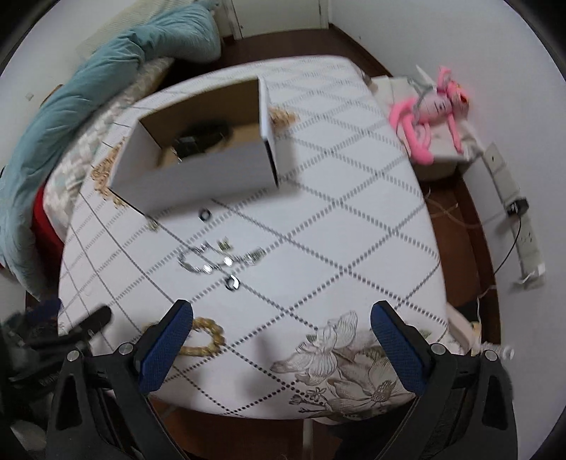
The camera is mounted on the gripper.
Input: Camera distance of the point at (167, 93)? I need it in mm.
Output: 356 mm
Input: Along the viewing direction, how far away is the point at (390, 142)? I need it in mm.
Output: 230 mm
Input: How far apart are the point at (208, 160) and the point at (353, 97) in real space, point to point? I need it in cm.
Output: 24.6 cm
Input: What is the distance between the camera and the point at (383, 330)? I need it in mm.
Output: 91 mm
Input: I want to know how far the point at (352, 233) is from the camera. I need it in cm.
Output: 19.9 cm
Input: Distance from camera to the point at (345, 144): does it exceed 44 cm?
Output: no
